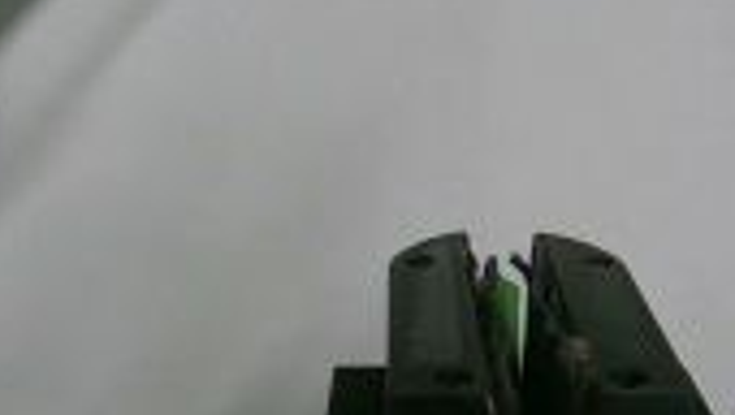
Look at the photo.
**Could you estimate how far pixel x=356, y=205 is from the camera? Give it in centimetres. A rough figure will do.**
around 17 centimetres

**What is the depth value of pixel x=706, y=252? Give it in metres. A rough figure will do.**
around 0.17 metres

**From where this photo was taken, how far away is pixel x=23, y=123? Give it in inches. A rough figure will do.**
around 7 inches

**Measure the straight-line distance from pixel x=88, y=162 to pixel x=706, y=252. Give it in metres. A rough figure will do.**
around 0.11 metres

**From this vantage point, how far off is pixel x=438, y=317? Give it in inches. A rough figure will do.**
around 4 inches

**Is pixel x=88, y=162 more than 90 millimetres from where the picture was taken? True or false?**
true

